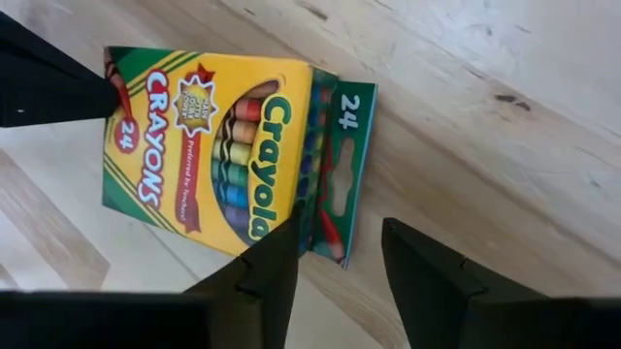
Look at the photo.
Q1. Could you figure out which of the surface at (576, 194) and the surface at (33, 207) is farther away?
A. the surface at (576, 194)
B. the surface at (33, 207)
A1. B. the surface at (33, 207)

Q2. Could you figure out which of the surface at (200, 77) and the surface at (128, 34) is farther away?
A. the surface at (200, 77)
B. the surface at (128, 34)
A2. B. the surface at (128, 34)

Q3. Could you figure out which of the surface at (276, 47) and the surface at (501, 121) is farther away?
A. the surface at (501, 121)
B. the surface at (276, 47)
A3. B. the surface at (276, 47)

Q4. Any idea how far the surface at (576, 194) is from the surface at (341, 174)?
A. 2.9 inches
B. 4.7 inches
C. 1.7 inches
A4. A. 2.9 inches

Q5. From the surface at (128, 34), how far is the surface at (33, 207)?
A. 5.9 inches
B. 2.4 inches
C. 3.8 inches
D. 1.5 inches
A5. A. 5.9 inches

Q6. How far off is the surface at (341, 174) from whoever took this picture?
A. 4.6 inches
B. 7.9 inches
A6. A. 4.6 inches

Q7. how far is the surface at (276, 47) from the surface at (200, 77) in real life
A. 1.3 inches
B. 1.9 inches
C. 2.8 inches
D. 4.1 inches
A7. A. 1.3 inches

